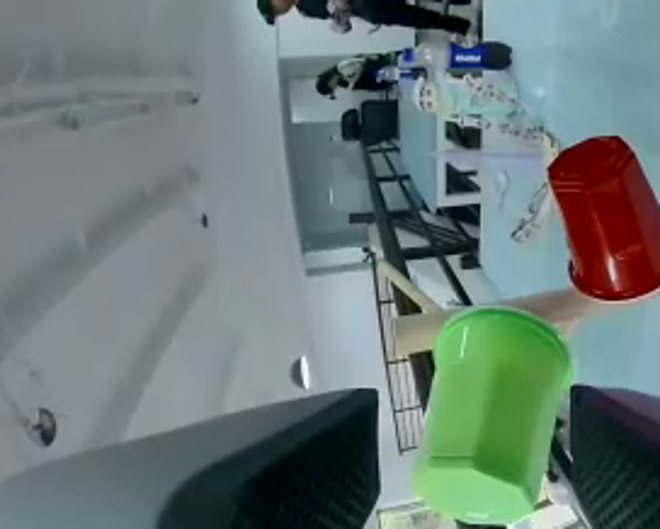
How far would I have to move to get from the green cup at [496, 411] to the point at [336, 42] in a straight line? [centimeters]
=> 585.5 cm
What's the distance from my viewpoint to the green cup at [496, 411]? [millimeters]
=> 127 mm
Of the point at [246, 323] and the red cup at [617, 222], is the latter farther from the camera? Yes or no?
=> no
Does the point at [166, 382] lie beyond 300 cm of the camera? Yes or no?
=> yes
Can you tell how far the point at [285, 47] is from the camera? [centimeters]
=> 505.5 cm
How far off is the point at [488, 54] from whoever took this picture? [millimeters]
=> 653 mm
